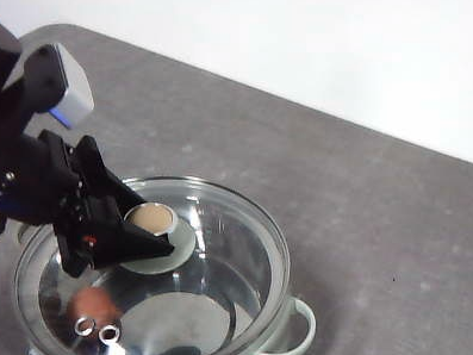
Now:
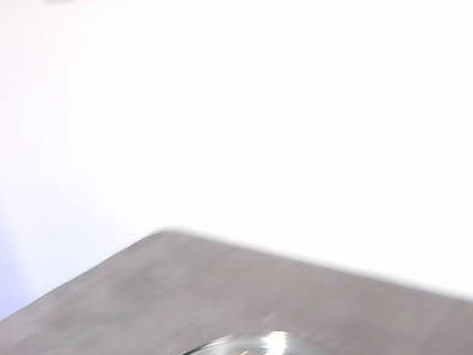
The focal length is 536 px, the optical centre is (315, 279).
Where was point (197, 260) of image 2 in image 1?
[99, 68]
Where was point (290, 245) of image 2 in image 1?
[213, 60]
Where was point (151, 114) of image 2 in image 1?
out of view
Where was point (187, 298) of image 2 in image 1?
[89, 116]
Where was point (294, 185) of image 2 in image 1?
out of view
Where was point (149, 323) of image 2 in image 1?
hidden
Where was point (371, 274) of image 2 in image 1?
[306, 104]
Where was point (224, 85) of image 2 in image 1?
out of view
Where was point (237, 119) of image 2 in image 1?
out of view
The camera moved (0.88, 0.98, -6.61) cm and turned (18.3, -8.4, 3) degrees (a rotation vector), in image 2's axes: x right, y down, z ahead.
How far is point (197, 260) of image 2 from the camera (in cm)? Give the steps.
Same point in image 1: (99, 68)
Lens distortion: small
Without the rotation = (99, 68) rotated by (-18.3, 8.4, -3) degrees = (192, 263)
Disparity in x = 192 - 197 = -5 px, too small to triangulate
Depth by eye ≈ 105.9 cm
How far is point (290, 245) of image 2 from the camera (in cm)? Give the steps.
Same point in image 1: (213, 60)
Lens distortion: small
Without the rotation = (213, 60) rotated by (-18.3, 8.4, -3) degrees = (292, 247)
Disparity in x = 292 - 290 = 2 px, too small to triangulate
Depth by eye ≈ 105.3 cm
